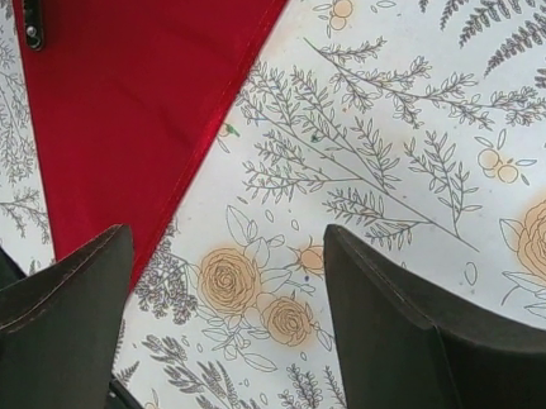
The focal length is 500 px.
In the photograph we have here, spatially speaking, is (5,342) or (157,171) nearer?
(5,342)

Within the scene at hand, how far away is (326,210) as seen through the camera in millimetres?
270

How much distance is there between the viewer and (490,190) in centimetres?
24.0

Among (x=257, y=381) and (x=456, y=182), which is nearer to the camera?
(x=456, y=182)

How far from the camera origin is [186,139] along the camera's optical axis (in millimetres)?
297

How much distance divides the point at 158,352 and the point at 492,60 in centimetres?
25.1

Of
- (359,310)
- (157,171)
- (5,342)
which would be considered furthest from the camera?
(157,171)

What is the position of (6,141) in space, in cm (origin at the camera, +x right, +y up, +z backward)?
(-20.1, 4.7, -35.7)

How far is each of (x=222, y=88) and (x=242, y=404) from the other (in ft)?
0.607

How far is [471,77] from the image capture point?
239mm

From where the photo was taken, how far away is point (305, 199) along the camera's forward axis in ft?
0.897

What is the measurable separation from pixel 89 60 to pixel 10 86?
80 mm

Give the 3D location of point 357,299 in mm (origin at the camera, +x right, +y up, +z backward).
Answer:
(19, -21, -114)

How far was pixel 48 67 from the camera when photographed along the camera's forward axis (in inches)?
13.18

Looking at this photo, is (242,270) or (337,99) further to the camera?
(242,270)

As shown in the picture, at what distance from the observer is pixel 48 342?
82 mm

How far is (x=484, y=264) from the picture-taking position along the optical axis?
0.243 m

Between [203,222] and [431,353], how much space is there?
0.234 meters

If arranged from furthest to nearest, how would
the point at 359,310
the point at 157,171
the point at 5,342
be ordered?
1. the point at 157,171
2. the point at 359,310
3. the point at 5,342

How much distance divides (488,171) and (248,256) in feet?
0.434

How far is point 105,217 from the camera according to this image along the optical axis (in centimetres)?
32.3

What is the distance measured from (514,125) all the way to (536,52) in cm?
3.4

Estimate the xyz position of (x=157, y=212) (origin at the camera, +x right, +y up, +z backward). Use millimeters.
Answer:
(-72, -5, -308)
